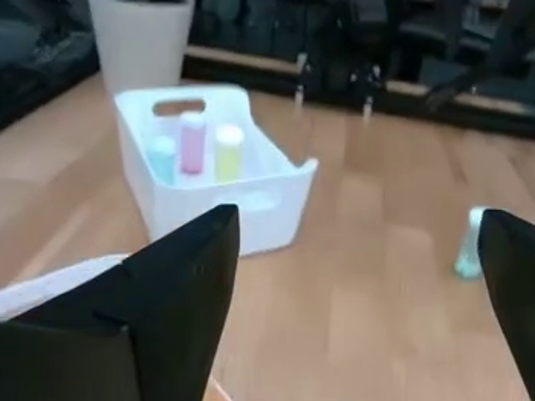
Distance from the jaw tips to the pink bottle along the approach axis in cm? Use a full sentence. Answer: Counting only the direction the gripper points, the pink bottle is ahead of the jaw tips by 39 cm.
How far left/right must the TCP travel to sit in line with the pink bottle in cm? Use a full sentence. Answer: Centering the tool tip on the pink bottle calls for a sideways translation of 14 cm left.
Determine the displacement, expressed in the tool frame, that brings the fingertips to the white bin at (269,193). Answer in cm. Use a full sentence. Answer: The fingertips will meet the white bin at (269,193) after a gripper-frame move of 5 cm left, 12 cm down and 27 cm forward.
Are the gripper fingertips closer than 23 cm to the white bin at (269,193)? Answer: No
